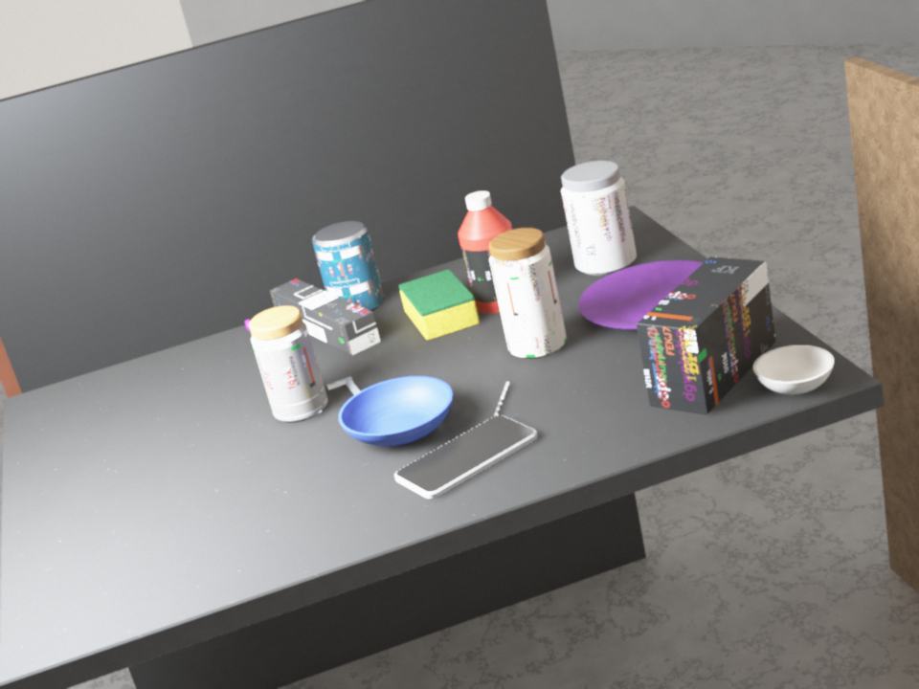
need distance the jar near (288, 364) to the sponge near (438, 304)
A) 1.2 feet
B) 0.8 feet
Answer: B) 0.8 feet
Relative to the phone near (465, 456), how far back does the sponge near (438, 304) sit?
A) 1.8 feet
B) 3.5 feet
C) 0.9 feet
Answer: C) 0.9 feet
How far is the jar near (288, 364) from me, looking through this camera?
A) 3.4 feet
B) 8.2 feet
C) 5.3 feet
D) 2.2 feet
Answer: C) 5.3 feet
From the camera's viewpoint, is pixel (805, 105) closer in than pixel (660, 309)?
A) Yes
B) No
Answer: B) No
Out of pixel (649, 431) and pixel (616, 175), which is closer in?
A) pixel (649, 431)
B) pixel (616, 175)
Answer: A) pixel (649, 431)
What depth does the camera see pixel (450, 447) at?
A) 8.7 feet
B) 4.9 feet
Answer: B) 4.9 feet
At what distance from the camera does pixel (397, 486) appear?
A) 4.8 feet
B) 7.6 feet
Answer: A) 4.8 feet
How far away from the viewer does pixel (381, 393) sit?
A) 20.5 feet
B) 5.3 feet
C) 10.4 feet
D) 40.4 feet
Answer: B) 5.3 feet
